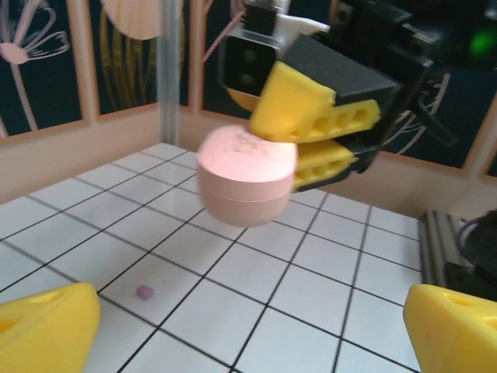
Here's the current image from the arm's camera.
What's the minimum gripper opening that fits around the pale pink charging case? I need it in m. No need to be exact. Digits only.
0.04
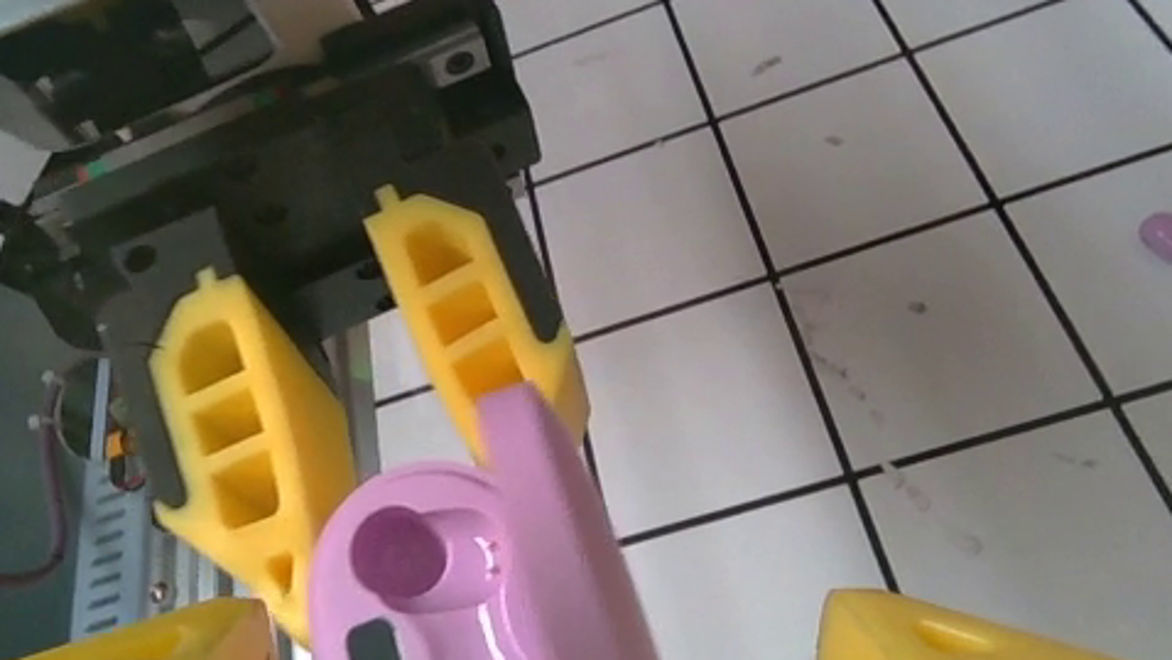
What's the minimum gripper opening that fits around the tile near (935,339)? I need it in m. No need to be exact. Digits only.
0.09
